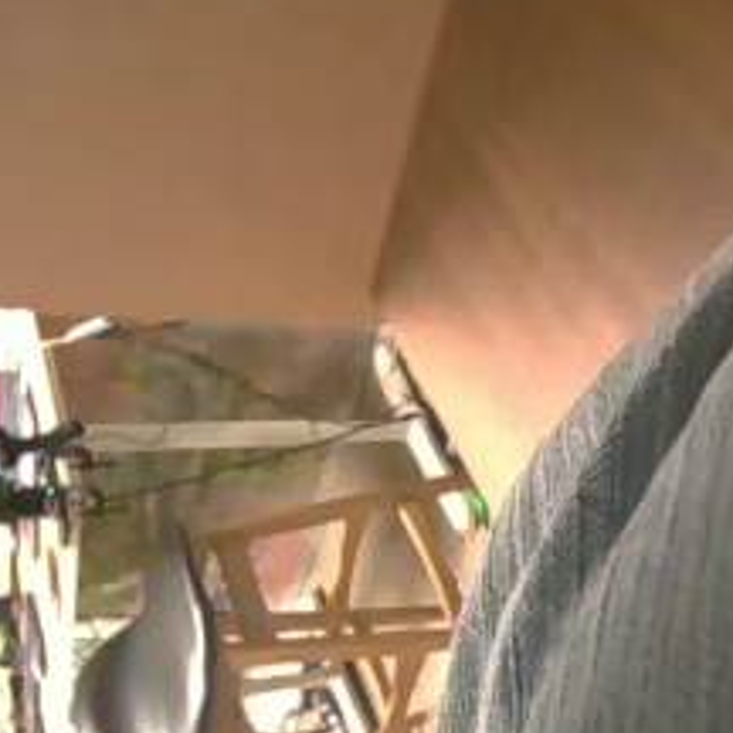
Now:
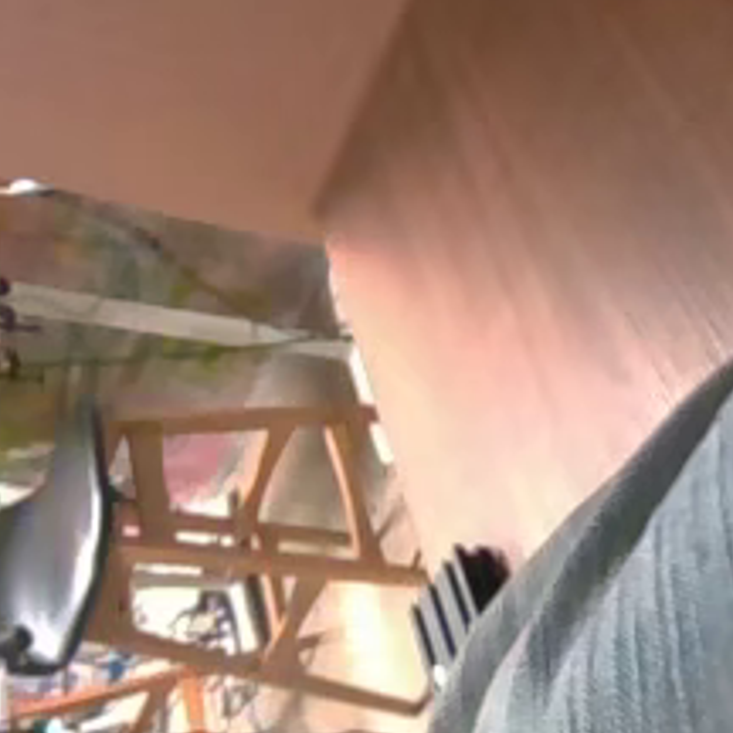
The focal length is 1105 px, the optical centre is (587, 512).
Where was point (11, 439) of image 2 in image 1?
[102, 575]
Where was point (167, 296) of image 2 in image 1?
[227, 411]
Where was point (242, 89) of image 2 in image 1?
[287, 191]
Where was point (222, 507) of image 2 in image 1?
[311, 603]
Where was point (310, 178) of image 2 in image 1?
[363, 261]
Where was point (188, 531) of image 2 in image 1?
[286, 630]
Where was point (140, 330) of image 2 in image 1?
[207, 448]
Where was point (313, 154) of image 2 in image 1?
[361, 239]
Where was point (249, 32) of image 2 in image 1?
[286, 136]
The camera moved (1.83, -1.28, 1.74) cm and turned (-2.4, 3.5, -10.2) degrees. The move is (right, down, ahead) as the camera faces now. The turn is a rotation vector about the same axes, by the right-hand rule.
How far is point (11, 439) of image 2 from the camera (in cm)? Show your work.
In image 1: (102, 575)
Lens distortion: small
Without the rotation = (102, 575) rotated by (2.4, -3.5, 10.2) degrees = (20, 435)
Shift in x = 20 − 11 = 9 px, too small to triangulate
Depth ≈ 222.4 cm
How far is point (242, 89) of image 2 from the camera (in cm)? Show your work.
In image 1: (287, 191)
Lens distortion: small
Without the rotation = (287, 191) rotated by (2.4, -3.5, 10.2) degrees = (277, 78)
Shift in x = 277 − 242 = 35 px
Pixels from centre = 277 − 587 = -310 px
Depth = (focal length × move right − pixels from centre × move ahead) / shift = (1105 × 1.83 − (-310) × 1.74) / 35 = (2022.15 − (-539.4)) / 35 = 2561.55 / 35 = 73.2 cm
